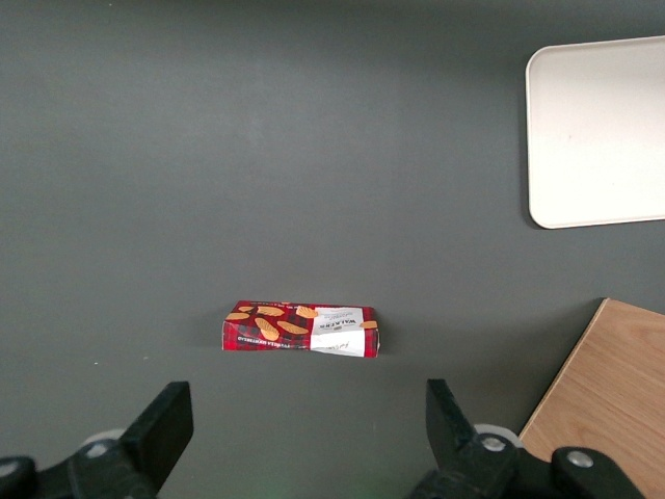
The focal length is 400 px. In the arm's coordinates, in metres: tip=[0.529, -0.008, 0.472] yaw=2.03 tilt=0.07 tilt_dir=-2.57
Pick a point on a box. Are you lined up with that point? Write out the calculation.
Box: pixel (300, 329)
Going straight down, the gripper lands at: (328, 258)
Gap right in the image: about -0.040 m
Gap up in the image: about -0.092 m
Image right, in the arm's axes = (cos(yaw), sin(yaw)) = (cos(2.03), sin(2.03)) = (-0.443, 0.896)
Image up, in the arm's axes = (-sin(yaw), cos(yaw)) = (-0.896, -0.443)
Move = gap right * image right + gap up * image up = -0.040 * (-0.443, 0.896) + (-0.092) * (-0.896, -0.443) = (0.100, 0.005) m
New position = tip + move = (0.529, -0.008) + (0.100, 0.005) = (0.629, -0.003) m
Length of the move = sqrt(0.100^2 + 0.005^2) = 0.100 m
Lined up (within 0.02 m)? 0.100 >= 0.02, so no
